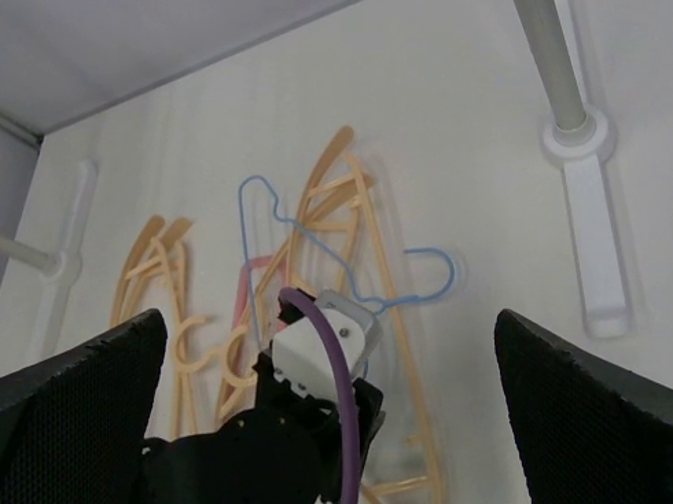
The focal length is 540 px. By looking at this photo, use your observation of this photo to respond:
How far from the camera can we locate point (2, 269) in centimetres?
95.1

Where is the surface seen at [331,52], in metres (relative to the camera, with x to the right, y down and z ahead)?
(-0.006, -0.267, 0.717)

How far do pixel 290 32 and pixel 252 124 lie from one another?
15.9 cm

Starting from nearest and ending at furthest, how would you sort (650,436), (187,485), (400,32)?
(650,436) < (187,485) < (400,32)

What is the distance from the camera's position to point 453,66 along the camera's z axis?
24.00 inches

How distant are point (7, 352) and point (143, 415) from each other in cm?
80.0

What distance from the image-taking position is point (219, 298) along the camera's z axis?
0.638 metres

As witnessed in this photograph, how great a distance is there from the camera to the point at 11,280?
86.7cm

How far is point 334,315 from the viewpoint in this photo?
321 mm

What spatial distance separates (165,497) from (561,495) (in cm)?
20.3

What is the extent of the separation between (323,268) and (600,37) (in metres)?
0.370

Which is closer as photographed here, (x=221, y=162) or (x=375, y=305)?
(x=375, y=305)

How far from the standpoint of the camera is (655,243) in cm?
43.7

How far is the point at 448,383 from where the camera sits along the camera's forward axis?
1.551 ft

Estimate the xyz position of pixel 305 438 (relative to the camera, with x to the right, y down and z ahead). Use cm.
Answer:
(-1.5, 9.2, 26.6)

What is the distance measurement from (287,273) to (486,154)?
24.5cm

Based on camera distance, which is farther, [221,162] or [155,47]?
[155,47]

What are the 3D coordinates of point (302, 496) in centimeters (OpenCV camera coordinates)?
(-1.6, 11.4, 25.2)

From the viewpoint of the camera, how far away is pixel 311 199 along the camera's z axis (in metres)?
0.603

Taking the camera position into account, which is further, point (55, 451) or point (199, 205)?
point (199, 205)

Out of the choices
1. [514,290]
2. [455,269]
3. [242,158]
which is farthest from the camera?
[242,158]

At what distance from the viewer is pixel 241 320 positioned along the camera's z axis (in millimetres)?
601

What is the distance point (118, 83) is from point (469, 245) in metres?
0.708
